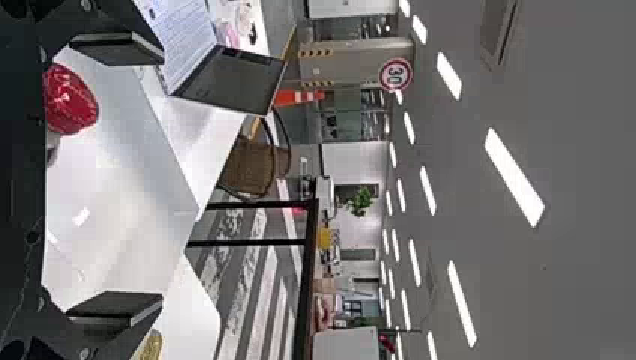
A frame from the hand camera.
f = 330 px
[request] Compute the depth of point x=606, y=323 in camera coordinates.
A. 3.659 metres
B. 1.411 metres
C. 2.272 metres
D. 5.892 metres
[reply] C.
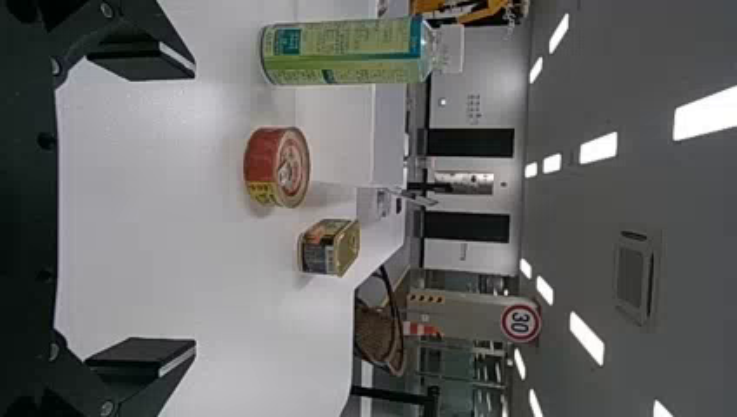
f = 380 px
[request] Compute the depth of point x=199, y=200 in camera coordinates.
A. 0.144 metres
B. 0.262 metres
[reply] B.
